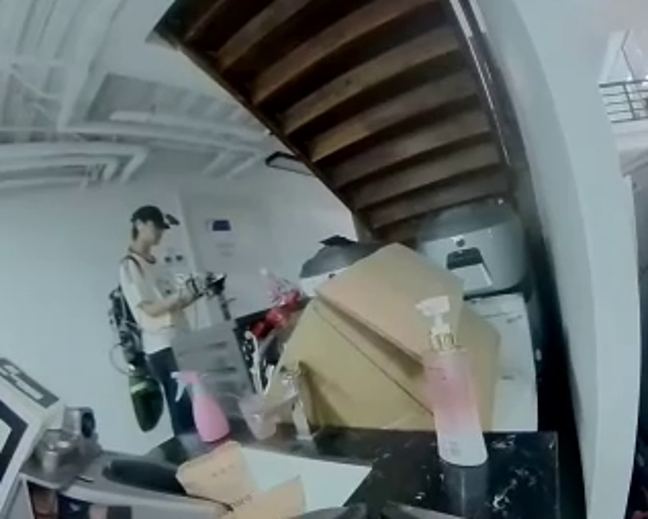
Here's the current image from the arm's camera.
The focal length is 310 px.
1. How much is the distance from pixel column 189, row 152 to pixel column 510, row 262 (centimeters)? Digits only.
305.2
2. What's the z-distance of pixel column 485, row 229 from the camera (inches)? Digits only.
53.3
